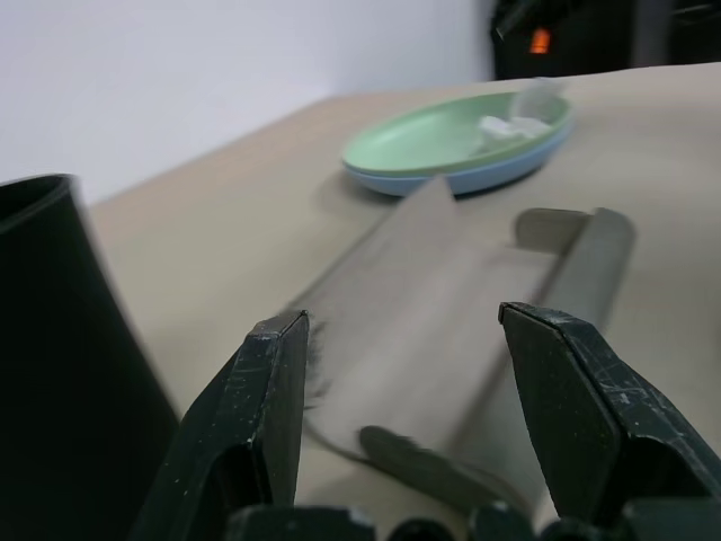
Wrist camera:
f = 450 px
Relative to the camera, is the light blue plate at pixel 496,175 farther off than the spot at 461,283? True or false? (Use "missing" if it's out of view.) Answer: True.
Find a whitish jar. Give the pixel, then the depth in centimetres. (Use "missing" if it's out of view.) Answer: missing
